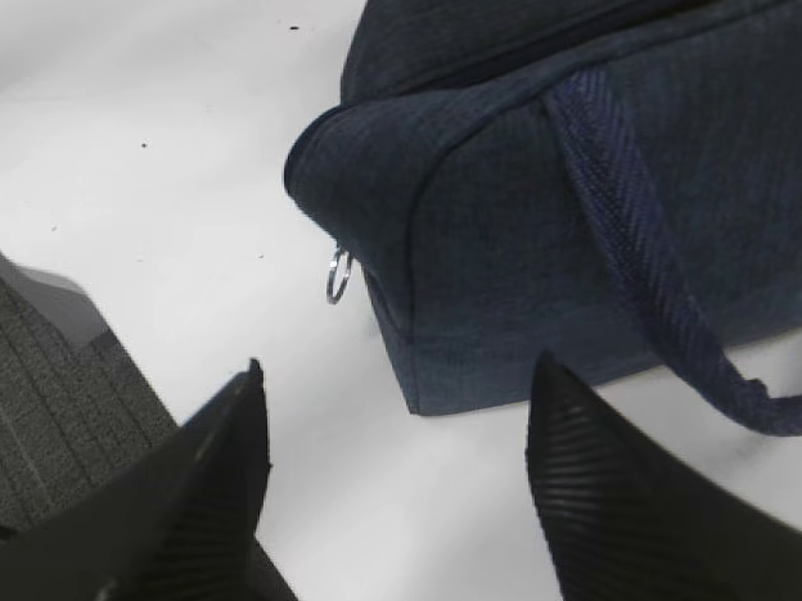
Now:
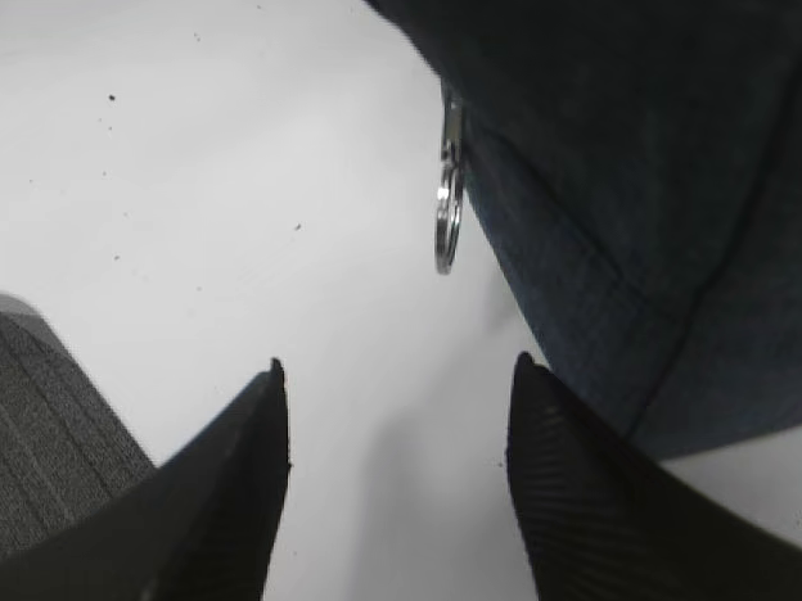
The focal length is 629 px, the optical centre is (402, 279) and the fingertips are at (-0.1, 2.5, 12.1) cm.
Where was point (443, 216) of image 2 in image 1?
[333, 275]
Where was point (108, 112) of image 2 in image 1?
[139, 154]
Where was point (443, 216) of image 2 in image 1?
[333, 275]
